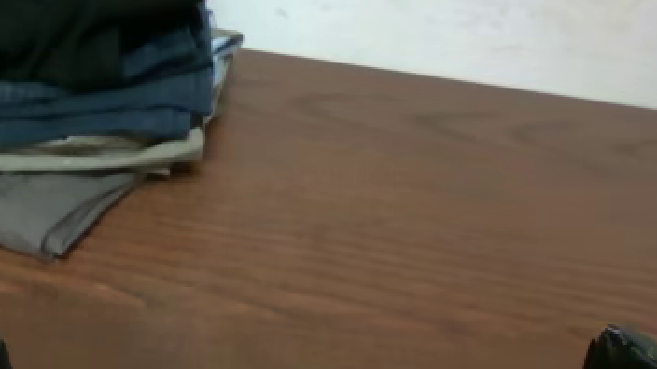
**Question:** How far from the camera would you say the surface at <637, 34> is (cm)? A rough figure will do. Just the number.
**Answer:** 61

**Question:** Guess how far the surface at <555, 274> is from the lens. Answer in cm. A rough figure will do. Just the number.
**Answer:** 41

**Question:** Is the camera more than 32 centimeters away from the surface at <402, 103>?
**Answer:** yes

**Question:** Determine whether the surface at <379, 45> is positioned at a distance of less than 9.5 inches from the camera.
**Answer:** no

